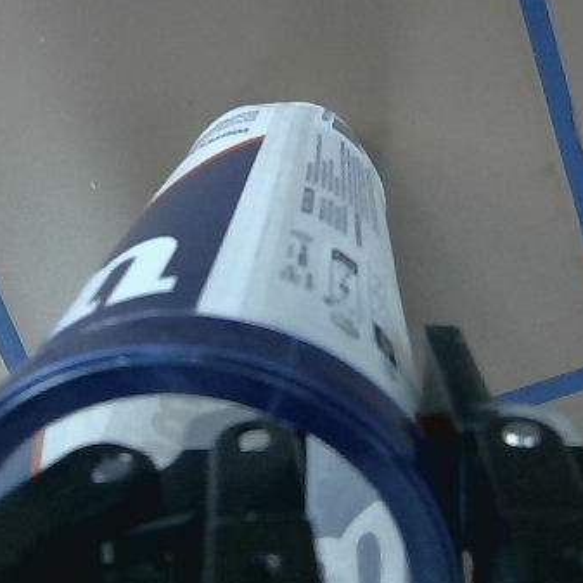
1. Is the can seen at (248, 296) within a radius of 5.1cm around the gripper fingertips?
Yes.
